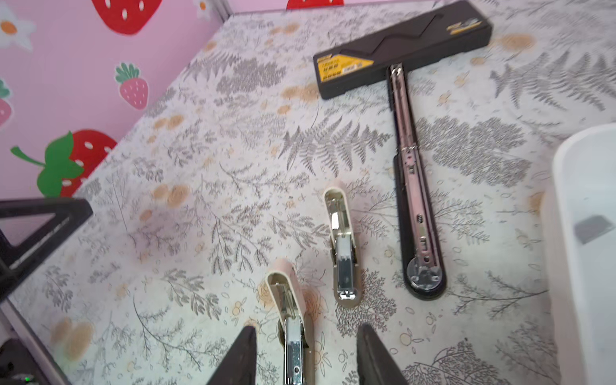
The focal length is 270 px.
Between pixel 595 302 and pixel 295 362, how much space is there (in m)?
0.239

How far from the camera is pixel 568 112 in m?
0.292

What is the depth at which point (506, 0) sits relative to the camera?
0.414 m

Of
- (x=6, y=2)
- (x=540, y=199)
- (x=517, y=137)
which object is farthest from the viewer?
(x=6, y=2)

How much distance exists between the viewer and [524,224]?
25.0 centimetres

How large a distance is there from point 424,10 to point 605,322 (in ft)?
1.534

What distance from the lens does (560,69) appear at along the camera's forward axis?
1.058 feet

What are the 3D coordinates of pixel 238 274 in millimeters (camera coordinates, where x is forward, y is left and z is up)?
(313, 81, -89)

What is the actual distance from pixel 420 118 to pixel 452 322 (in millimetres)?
229

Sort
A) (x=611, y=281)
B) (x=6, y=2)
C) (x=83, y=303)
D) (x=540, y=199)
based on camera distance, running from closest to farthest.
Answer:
(x=611, y=281)
(x=540, y=199)
(x=83, y=303)
(x=6, y=2)

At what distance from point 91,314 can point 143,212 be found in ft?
0.460

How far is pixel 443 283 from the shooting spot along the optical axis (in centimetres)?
23.7

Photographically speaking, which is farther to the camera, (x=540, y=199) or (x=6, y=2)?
(x=6, y=2)

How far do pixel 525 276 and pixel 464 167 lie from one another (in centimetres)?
11.4

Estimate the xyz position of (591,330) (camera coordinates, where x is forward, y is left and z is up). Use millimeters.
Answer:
(151, -157, -72)

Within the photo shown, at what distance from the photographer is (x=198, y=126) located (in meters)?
0.492

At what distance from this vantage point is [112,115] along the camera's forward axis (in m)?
0.580

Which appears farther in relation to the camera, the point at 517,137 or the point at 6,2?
the point at 6,2

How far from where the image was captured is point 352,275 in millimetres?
254

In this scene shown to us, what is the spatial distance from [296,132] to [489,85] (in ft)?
0.862

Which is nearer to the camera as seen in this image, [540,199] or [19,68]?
[540,199]

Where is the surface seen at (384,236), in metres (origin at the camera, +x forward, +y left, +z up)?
(0.284, -0.080, -0.043)

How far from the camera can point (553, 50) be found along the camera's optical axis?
34.0cm
